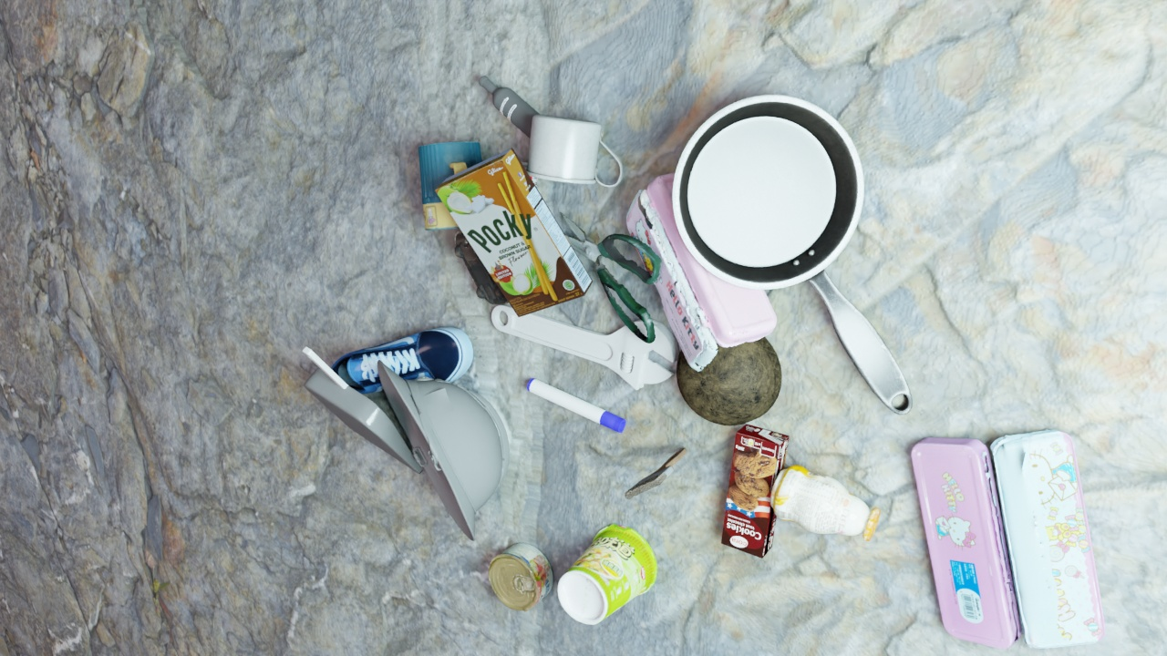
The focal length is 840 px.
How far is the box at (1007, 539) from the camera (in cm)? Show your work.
Opposite edges: (999, 437), (1038, 648)
True span ≈ 20.9 cm
Span in pixels = √((1038 − 999)² + (648 − 437)²) = 215 px
Depth = focal length × true span ÷ span in pixels = 840 × 20.9 ÷ 215 = 81.7 cm
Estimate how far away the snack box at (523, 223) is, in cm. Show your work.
Opposite edges: (471, 166), (556, 305)
True span ≈ 19.0 cm
Span in pixels = √((556 − 471)² + (305 − 166)²) = 163 px
Depth = focal length × true span ÷ span in pixels = 840 × 19.0 ÷ 163 = 97.9 cm
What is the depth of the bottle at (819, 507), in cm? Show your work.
Opposite edges: (774, 486), (877, 524)
True span ≈ 11.8 cm
Span in pixels = √((877 − 774)² + (524 − 486)²) = 110 px
Depth = focal length × true span ÷ span in pixels = 840 × 11.8 ÷ 110 = 90.1 cm
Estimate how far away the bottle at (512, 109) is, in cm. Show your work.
Opposite edges: (478, 77), (531, 124)
True span ≈ 8.6 cm
Span in pixels = √((531 − 478)² + (124 − 77)²) = 71 px
Depth = focal length × true span ÷ span in pixels = 840 × 8.6 ÷ 71 = 101.7 cm
